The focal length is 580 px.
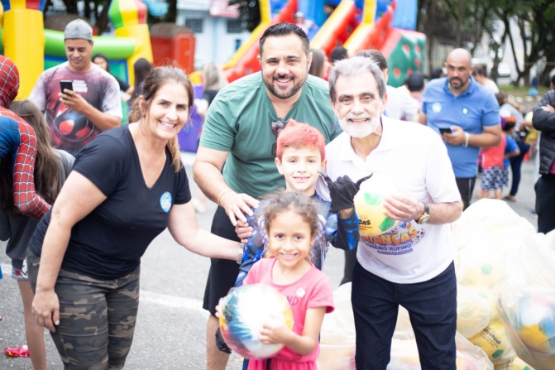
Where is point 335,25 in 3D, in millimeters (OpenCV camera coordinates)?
(1293, -3566, 13065)

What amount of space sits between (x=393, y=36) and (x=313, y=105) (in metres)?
10.6

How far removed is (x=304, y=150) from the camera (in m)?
2.43

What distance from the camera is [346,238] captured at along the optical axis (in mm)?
2375

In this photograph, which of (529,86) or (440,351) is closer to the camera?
(440,351)

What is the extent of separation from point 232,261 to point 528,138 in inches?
409

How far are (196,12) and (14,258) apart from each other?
162 ft

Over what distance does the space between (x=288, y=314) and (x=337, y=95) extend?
102 cm

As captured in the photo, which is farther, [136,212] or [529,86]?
[529,86]

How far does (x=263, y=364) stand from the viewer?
7.70 ft

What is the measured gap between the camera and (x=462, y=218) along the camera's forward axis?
4381mm

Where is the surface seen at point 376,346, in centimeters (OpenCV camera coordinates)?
(48, 78, 284)

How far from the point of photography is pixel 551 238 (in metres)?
3.44

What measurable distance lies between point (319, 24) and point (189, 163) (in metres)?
6.35

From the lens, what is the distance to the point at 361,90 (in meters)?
2.52

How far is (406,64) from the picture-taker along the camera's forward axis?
42.5ft

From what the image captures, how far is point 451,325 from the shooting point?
2.76 m

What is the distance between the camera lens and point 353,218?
2354 millimetres

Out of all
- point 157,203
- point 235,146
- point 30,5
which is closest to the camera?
point 157,203

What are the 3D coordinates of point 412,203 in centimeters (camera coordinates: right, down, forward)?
(55, 7, 239)

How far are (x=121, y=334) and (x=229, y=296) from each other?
897mm

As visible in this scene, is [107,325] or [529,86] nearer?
[107,325]

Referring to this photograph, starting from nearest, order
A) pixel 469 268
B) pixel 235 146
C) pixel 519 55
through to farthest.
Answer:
pixel 235 146, pixel 469 268, pixel 519 55
